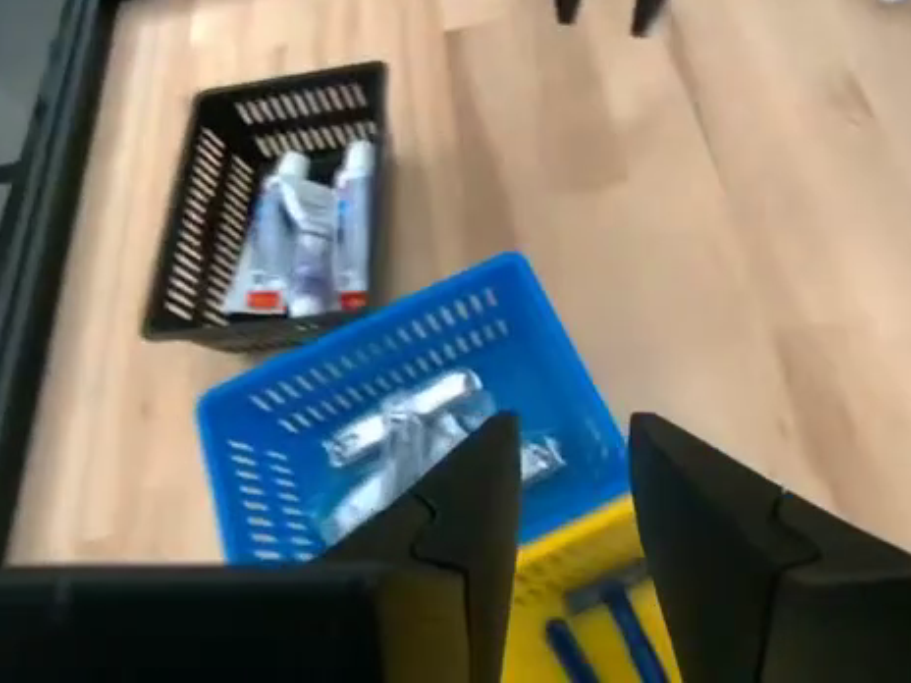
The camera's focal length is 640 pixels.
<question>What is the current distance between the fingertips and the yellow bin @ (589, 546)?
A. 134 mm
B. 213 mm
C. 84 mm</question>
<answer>A</answer>
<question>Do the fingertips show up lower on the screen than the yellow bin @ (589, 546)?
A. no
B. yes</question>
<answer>A</answer>
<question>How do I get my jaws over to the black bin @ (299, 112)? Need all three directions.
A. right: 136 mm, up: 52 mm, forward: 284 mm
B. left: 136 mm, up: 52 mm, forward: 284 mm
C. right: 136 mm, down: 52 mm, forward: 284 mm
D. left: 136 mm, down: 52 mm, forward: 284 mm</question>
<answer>B</answer>
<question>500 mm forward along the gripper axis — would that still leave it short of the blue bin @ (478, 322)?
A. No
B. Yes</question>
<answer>A</answer>
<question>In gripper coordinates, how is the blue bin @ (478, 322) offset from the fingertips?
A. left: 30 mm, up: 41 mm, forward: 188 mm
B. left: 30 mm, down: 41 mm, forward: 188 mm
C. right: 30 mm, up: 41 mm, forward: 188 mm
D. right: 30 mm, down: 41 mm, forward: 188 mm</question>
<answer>B</answer>
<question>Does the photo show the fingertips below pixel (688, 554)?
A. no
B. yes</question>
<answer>A</answer>
